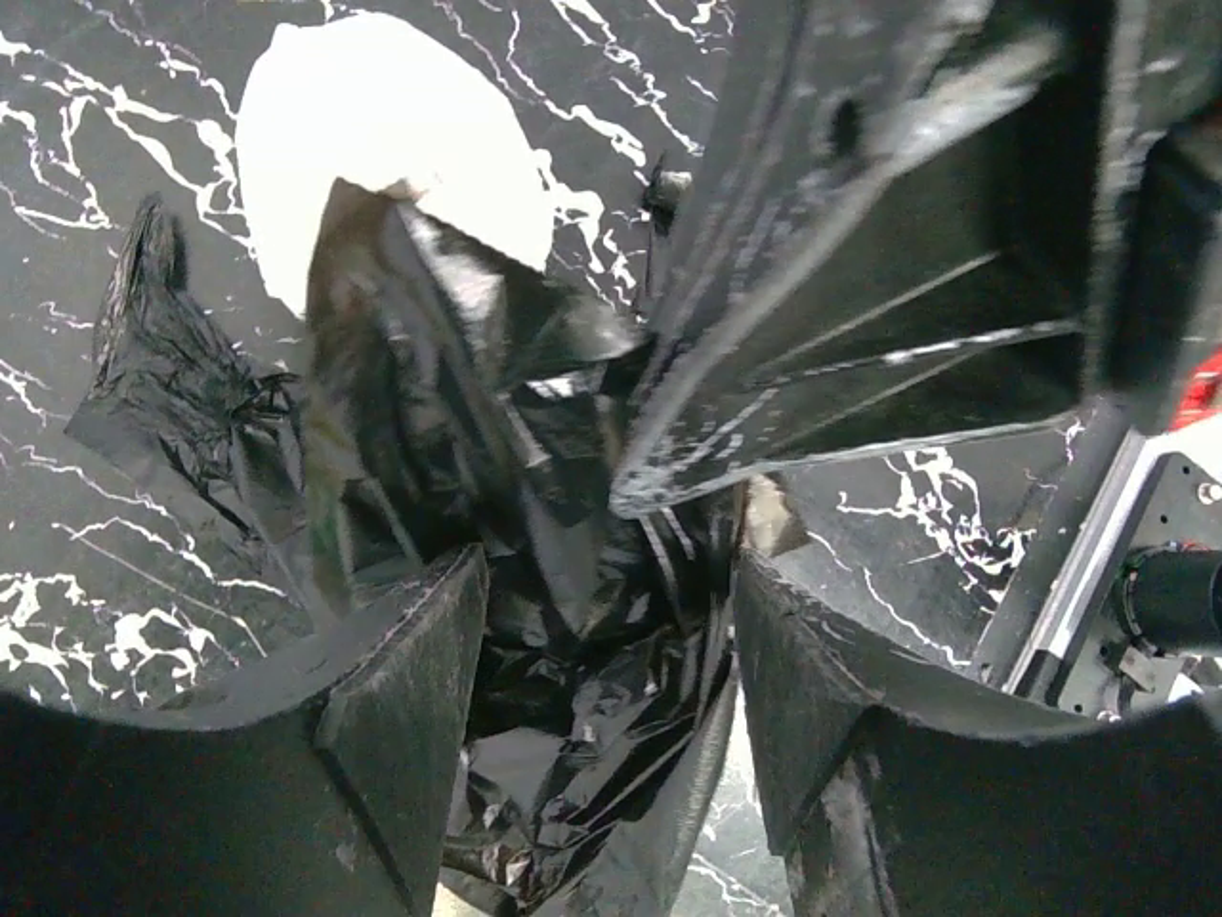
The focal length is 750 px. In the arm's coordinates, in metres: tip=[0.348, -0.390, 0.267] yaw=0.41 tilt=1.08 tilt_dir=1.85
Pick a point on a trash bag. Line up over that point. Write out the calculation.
Trash bag: at (455, 411)
Going straight down, the gripper lands at: (604, 561)
Offset right in the image ≈ -0.031 m
Offset up in the image ≈ 0.023 m
Image right, in the arm's axes = (cos(yaw), sin(yaw)) = (cos(0.41), sin(0.41)) = (0.917, 0.399)
Image up, in the arm's axes = (-sin(yaw), cos(yaw)) = (-0.399, 0.917)
Move = offset right × image right + offset up × image up = -0.031 × (0.917, 0.399) + 0.023 × (-0.399, 0.917) = (-0.038, 0.009) m
Target = tip + move = (0.348, -0.390) + (-0.038, 0.009) = (0.310, -0.381) m
Length of the move = √((-0.038)² + 0.009²) = 0.039 m
Lined up before the move (within 0.02 m)? 0.039 ≥ 0.02, so no
